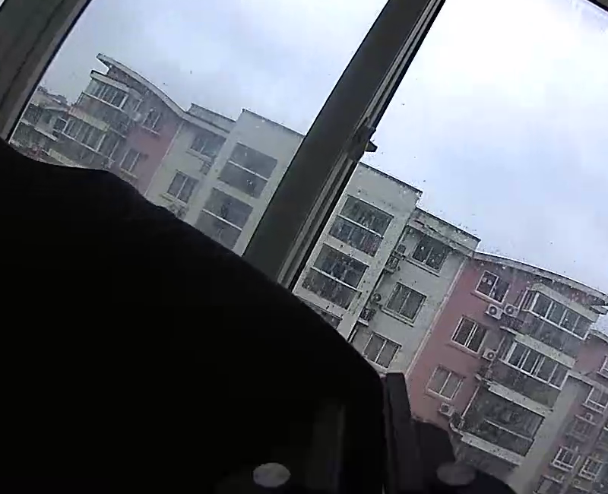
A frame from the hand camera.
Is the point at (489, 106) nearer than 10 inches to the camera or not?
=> No.
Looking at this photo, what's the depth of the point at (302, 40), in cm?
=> 70.3 centimeters.
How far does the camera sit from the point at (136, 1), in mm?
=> 754 millimeters.
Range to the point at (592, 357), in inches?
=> 24.9 inches.
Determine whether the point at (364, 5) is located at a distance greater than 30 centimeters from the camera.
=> Yes.
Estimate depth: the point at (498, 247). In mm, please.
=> 667 millimeters.
